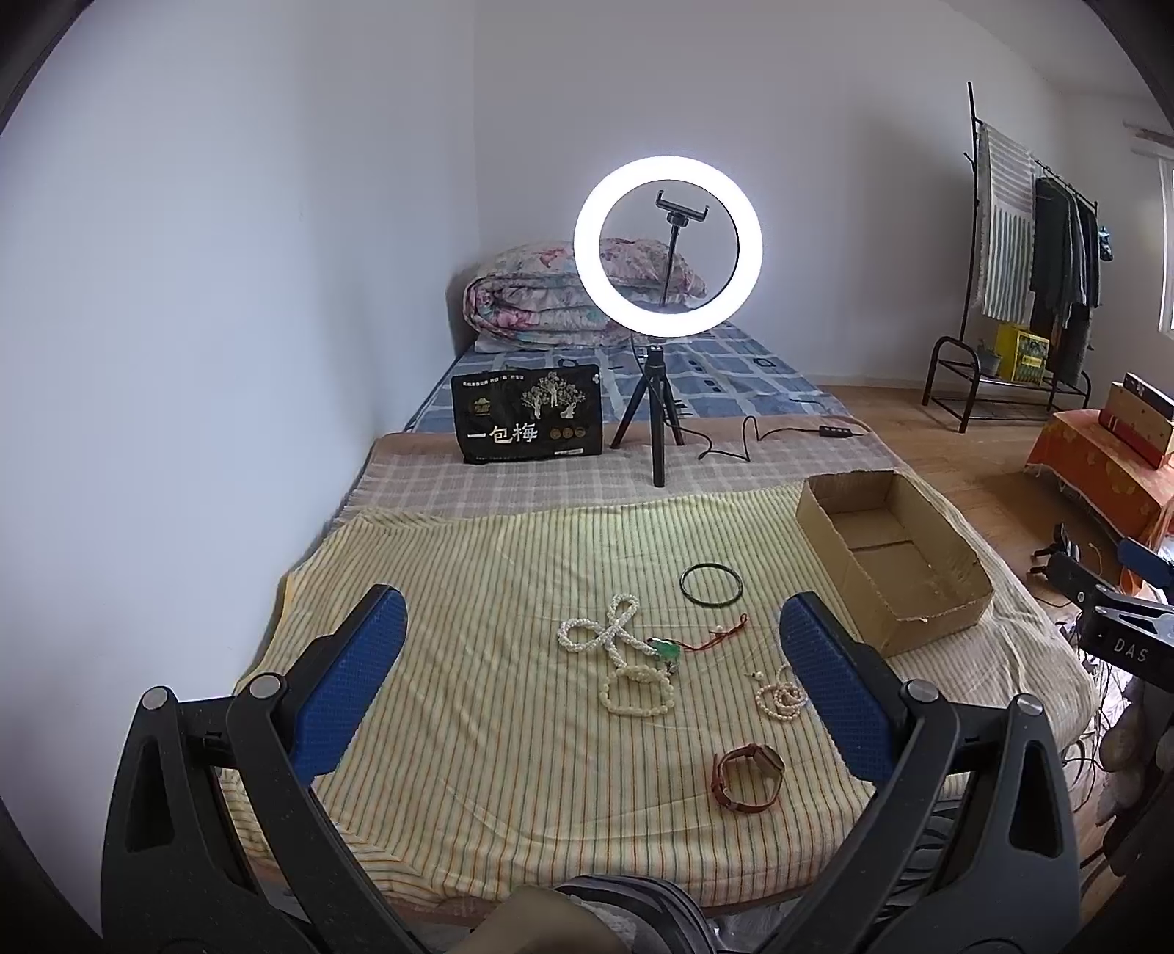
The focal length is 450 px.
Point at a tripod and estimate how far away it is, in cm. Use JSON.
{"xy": [654, 376], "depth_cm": 65.6}
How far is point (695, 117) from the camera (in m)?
1.37
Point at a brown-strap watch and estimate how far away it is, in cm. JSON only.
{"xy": [764, 756], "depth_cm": 28.7}
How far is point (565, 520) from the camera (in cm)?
58.1
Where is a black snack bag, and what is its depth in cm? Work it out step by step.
Pixel: (511, 412)
Endpoints: (454, 419), (601, 408)
Span in pixels = √((601 − 454)² + (419 − 408)²) = 147 px
Real span ≈ 23.2 cm
Depth = focal length × real span ÷ span in pixels = 450 × 23.2 ÷ 147 = 71.0 cm
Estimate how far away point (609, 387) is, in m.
1.05
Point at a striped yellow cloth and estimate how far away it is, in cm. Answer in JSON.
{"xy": [486, 773], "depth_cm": 29.0}
